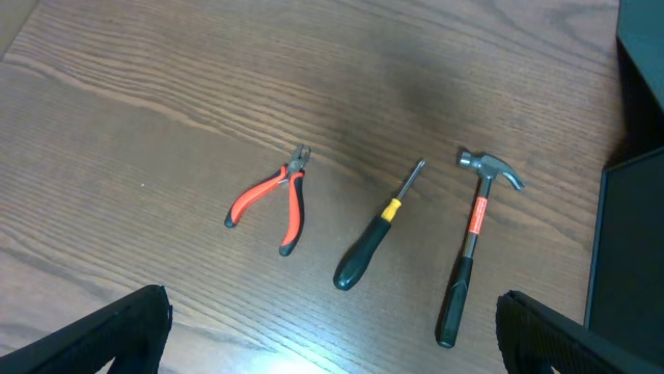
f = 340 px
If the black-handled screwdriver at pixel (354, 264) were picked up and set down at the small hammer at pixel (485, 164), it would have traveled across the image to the right.
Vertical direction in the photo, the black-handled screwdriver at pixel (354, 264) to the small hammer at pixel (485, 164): up.
